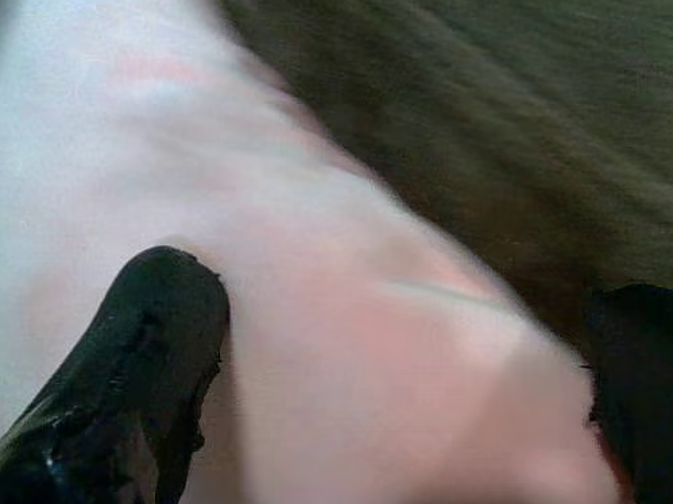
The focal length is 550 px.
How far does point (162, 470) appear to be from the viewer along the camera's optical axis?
7.0 cm

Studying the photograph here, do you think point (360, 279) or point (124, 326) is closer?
point (124, 326)

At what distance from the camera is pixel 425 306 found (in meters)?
0.10

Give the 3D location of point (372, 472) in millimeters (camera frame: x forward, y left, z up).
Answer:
(87, -6, -35)

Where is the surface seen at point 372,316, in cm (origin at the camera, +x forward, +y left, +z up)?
(9.9, -0.7, -1.2)

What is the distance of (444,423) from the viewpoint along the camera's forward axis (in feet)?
0.29

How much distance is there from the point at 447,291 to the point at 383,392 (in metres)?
0.02

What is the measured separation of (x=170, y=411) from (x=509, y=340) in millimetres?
56

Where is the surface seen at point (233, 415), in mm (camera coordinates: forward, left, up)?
(94, 17, -28)

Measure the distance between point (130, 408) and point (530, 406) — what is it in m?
0.06

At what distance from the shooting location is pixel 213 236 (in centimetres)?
13.1

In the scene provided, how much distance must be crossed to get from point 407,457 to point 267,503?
0.099ft

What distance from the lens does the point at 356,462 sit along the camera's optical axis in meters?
0.09

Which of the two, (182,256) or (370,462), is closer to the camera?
(370,462)

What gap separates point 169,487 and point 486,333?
0.06m

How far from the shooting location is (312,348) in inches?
3.82

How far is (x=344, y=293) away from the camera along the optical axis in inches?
4.09

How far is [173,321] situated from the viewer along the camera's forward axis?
8.4cm

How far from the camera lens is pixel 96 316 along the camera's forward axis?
0.314 feet
